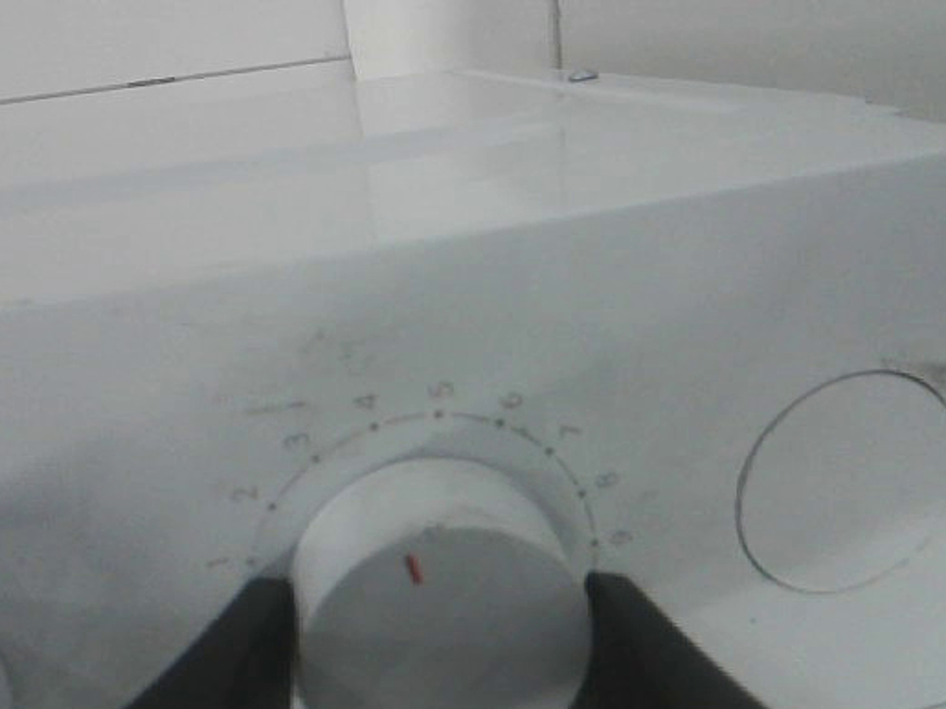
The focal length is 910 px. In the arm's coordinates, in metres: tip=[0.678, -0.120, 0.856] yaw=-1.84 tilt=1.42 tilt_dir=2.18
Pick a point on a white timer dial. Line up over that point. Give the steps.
White timer dial: pixel (436, 616)
Going straight down, the gripper lands at: (426, 643)
Offset right in the picture: about -0.001 m
Offset up in the picture: about 0.015 m
Picture right, in the arm's axes = (cos(yaw), sin(yaw)) = (cos(-1.84), sin(-1.84)) = (-0.266, -0.964)
Picture up, in the arm's axes = (-sin(yaw), cos(yaw)) = (0.964, -0.266)
Move = offset right * picture right + offset up * picture up = -0.001 * (-0.266, -0.964) + 0.015 * (0.964, -0.266) = (0.015, -0.003) m
Goal = tip + move = (0.678, -0.120) + (0.015, -0.003) = (0.693, -0.123) m
Distance to move = sqrt(0.015^2 + (-0.003)^2) = 0.015 m
Lined up before the move (within 0.02 m)? 0.015 < 0.02, so yes
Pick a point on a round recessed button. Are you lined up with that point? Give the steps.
Round recessed button: pixel (849, 482)
Going straight down, the gripper lands at: (426, 643)
Offset right in the picture: about -0.008 m, ignoring height (the point only appears right of the landing spot because of the viewpoint)
Offset up in the picture: about -0.003 m
Picture right, in the arm's axes = (cos(yaw), sin(yaw)) = (cos(-1.84), sin(-1.84)) = (-0.266, -0.964)
Picture up, in the arm's axes = (-sin(yaw), cos(yaw)) = (0.964, -0.266)
Move = offset right * picture right + offset up * picture up = -0.008 * (-0.266, -0.964) + (-0.003) * (0.964, -0.266) = (-0.001, 0.009) m
Goal = tip + move = (0.678, -0.120) + (-0.001, 0.009) = (0.677, -0.111) m
Distance to move = sqrt((-0.001)^2 + 0.009^2) = 0.009 m
Lined up (within 0.02 m)? 0.009 < 0.02, so yes
